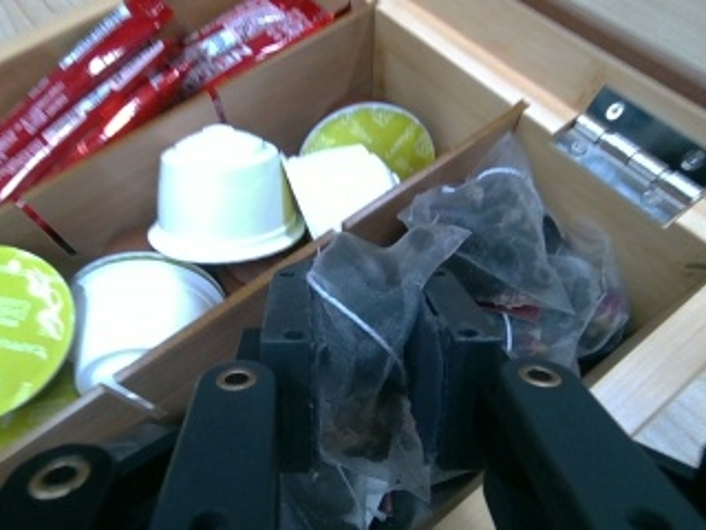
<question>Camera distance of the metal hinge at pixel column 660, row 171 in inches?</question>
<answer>5.1</answer>
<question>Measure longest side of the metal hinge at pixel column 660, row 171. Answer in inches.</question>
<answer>1.5</answer>
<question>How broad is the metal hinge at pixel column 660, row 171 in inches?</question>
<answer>0.8</answer>
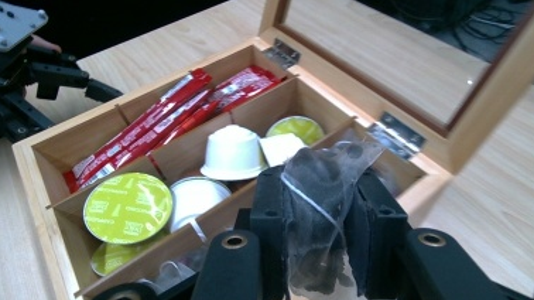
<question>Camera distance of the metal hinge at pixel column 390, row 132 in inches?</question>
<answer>8.8</answer>
